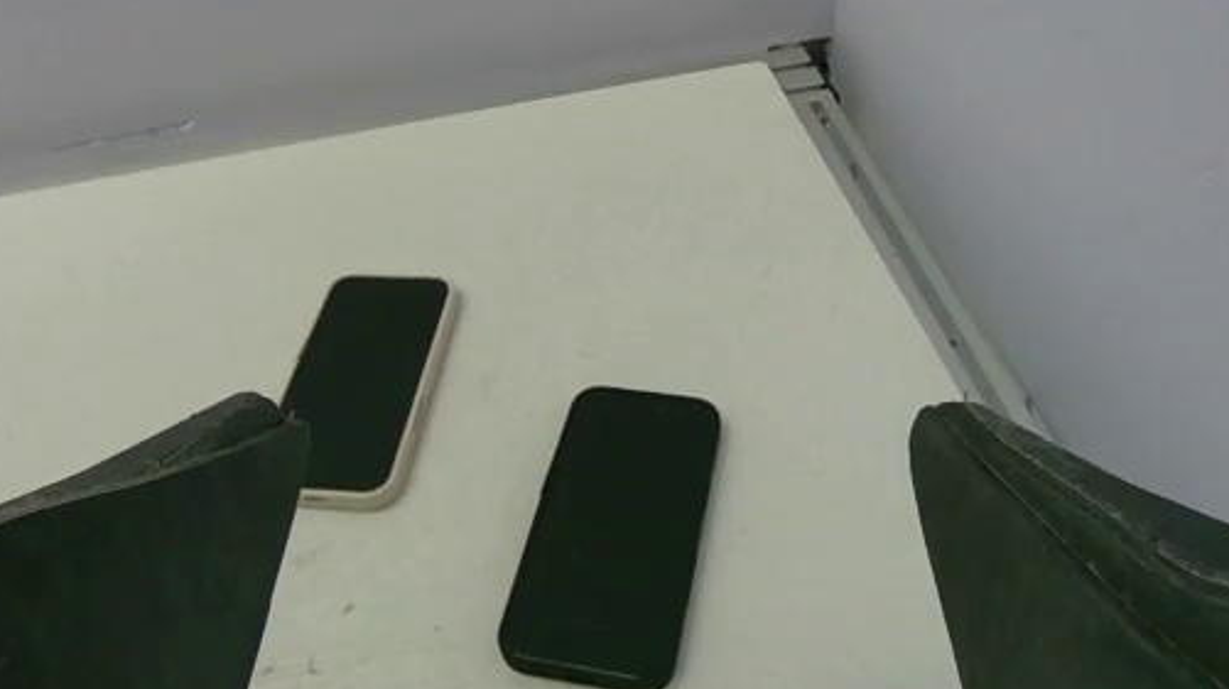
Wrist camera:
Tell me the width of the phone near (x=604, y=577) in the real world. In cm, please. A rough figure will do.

about 8cm

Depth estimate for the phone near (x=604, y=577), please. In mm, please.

about 465mm

